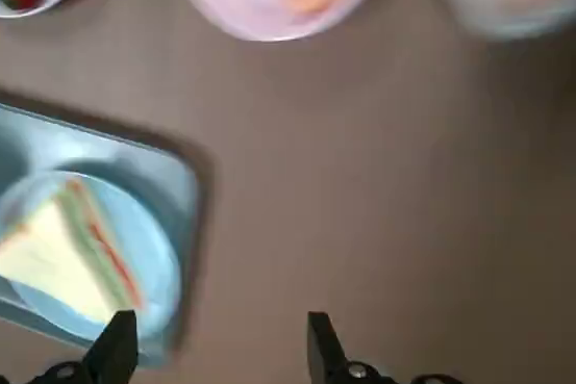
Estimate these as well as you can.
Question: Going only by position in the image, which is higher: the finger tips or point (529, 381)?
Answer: The finger tips.

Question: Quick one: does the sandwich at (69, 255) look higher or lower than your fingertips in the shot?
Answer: Higher.

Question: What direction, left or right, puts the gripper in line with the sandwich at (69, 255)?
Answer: Left.

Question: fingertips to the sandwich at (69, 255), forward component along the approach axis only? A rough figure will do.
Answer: 0.17 m.

